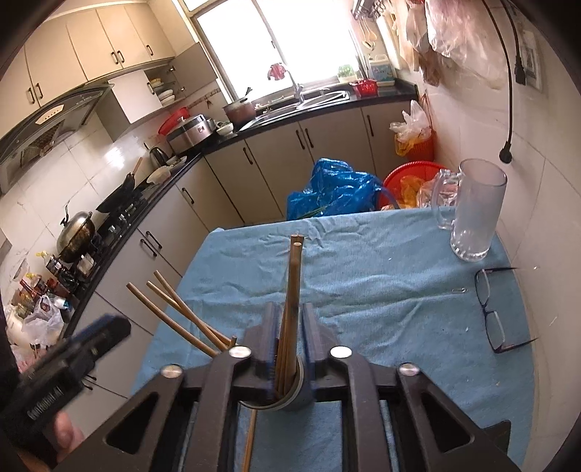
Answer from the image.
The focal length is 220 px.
Query: Okay, the point at (387, 225) versus the red basin near (403, 178): which one's closer to the camera? Answer in a sentence.
Result: Of the point at (387, 225) and the red basin near (403, 178), nearest the camera position is the point at (387, 225).
Query: Find which of the point at (417, 331) and the point at (232, 129) lies farther from the camera. Answer in a sentence.
Result: In terms of distance to the camera, between the point at (417, 331) and the point at (232, 129) the larger belongs to the point at (232, 129).
Query: camera-to-point at (262, 179) minus camera-to-point at (468, 324)? Answer in a sentence.
Result: The distance from the camera to the point at (262, 179) exceeds that to the point at (468, 324) by 49.9 inches.
Query: How far is it from the red basin near (403, 178) over to the point at (468, 324)? Answer in a sentence.
Result: Going straight from the red basin near (403, 178) to the point at (468, 324) covers 24.7 inches.
Query: Estimate the camera's range to the point at (101, 227). Answer in a sentence.
Result: The z-distance from the camera to the point at (101, 227) is 42.2 inches.
Query: Estimate the distance from the camera to the point at (395, 305). Answer in a sentence.
Result: The camera is separated from the point at (395, 305) by 11.5 inches.
